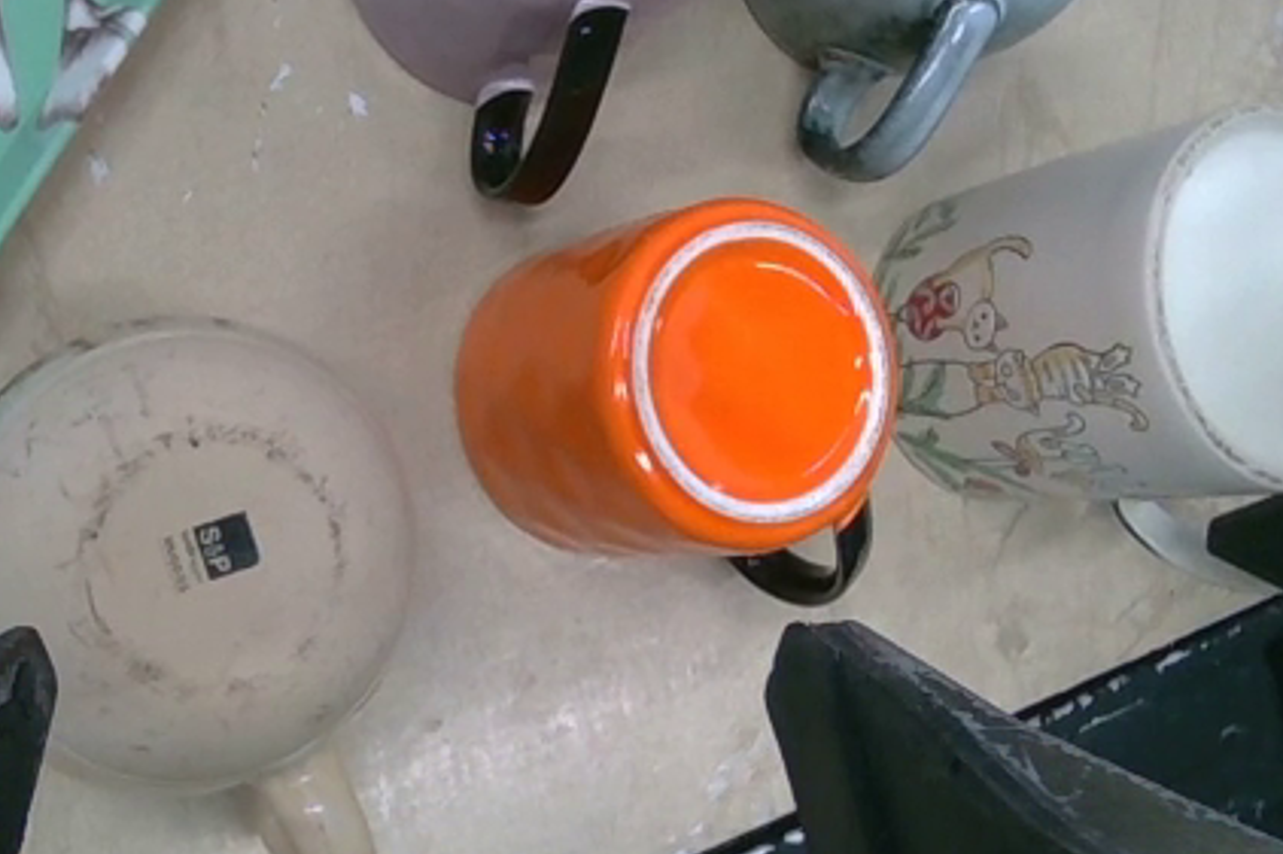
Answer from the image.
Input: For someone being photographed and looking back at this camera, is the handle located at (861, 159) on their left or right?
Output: left
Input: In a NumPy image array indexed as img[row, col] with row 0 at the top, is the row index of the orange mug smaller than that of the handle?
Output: no
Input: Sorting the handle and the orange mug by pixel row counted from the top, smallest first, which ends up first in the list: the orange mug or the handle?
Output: the handle
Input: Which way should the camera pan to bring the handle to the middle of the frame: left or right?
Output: right
